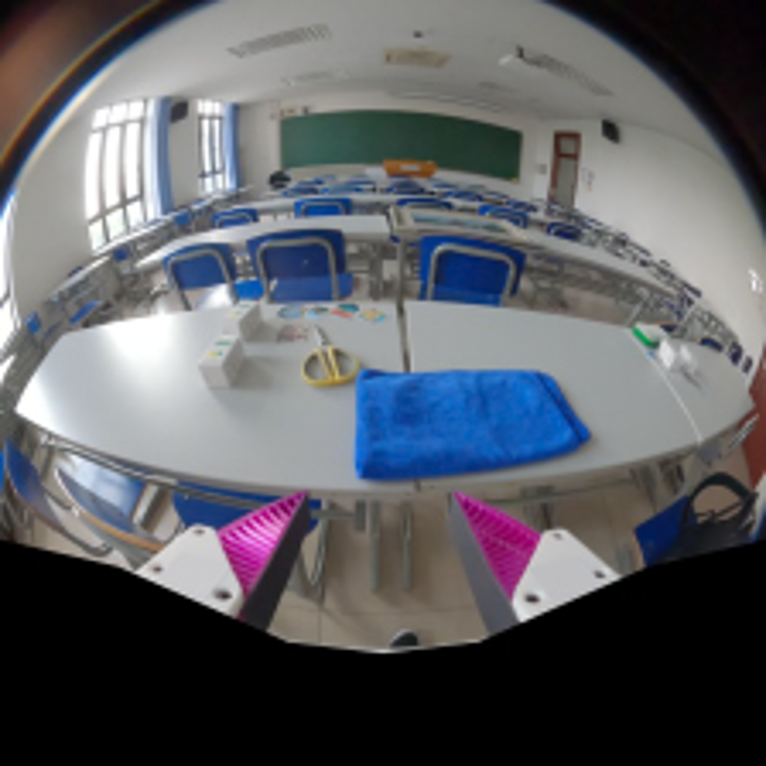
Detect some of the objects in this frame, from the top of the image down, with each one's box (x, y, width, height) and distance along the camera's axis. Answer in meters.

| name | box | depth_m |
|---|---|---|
| green chalkboard | [280, 109, 243, 72] | 4.887 |
| blue chair | [294, 195, 58, 24] | 1.707 |
| blue chair | [479, 205, 51, 24] | 1.740 |
| blue chair | [212, 209, 48, 20] | 1.592 |
| blue chair | [547, 222, 34, 21] | 1.754 |
| blue chair | [246, 229, 106, 72] | 1.058 |
| blue chair | [421, 236, 106, 68] | 0.984 |
| blue chair | [164, 243, 75, 68] | 1.005 |
| small white box | [222, 301, 38, 38] | 0.457 |
| colorful sticker | [277, 325, 31, 17] | 0.498 |
| yellow scissors | [301, 328, 58, 58] | 0.420 |
| small white box | [198, 335, 45, 51] | 0.368 |
| blue towel | [356, 369, 236, 110] | 0.329 |

